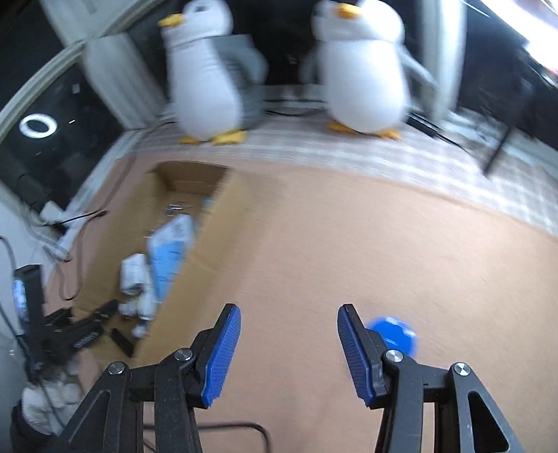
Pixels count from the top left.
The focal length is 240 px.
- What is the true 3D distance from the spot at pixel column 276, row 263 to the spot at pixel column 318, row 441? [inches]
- approximately 7 inches
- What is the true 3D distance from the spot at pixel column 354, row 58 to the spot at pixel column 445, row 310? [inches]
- approximately 12 inches
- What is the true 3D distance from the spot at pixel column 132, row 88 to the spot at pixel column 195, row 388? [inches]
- approximately 29 inches
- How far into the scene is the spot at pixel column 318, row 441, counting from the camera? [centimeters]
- approximately 14 centimeters
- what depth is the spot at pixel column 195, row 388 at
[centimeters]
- approximately 6 centimeters
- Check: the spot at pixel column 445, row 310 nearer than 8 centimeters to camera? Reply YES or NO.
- NO
